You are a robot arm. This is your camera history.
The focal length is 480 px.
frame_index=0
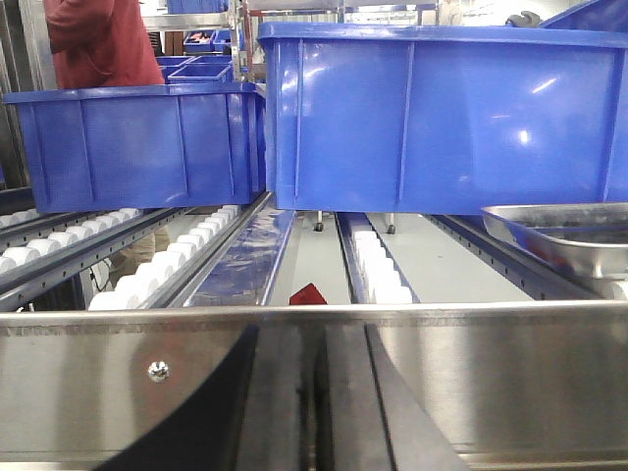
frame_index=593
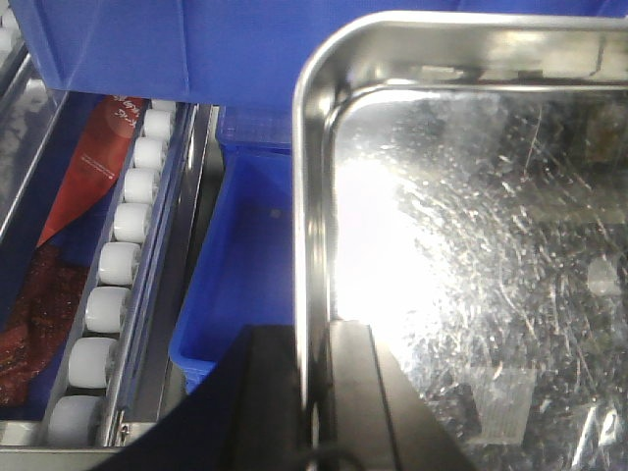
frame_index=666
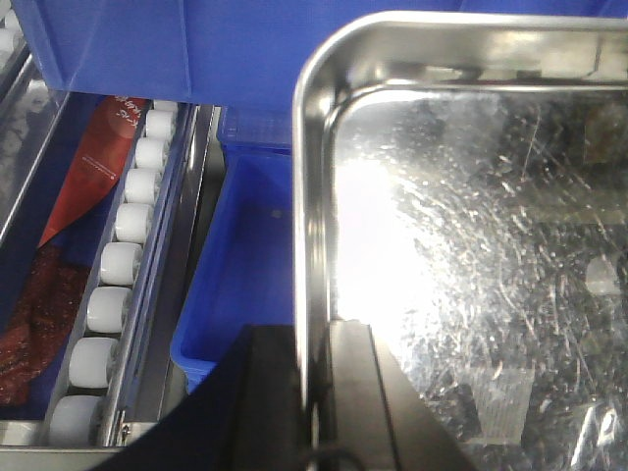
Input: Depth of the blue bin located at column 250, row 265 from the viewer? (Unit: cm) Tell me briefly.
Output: 85.6cm or so.
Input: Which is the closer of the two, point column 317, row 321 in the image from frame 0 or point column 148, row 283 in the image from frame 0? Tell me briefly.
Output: Point column 317, row 321 in the image from frame 0.
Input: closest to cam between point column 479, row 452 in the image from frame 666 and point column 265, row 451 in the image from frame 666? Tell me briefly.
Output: It's point column 265, row 451 in the image from frame 666.
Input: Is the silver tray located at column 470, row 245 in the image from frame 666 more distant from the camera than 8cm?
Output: yes
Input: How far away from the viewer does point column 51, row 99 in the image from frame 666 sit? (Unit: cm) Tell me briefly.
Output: Point column 51, row 99 in the image from frame 666 sits about 42.6cm away.
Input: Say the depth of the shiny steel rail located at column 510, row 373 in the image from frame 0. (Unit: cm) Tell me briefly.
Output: 21.2cm, roughly.
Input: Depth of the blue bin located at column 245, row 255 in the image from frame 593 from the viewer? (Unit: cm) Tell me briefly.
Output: It's about 85.6cm away.
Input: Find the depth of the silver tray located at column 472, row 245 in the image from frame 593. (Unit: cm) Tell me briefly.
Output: Depth: 17.7cm.
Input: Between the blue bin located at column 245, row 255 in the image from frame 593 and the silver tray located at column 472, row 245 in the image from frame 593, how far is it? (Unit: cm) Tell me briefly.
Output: About 70.0cm.
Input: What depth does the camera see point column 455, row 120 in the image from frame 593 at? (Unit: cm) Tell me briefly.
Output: 18.8cm, roughly.
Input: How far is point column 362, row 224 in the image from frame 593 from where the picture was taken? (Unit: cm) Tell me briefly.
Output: About 17.4cm.
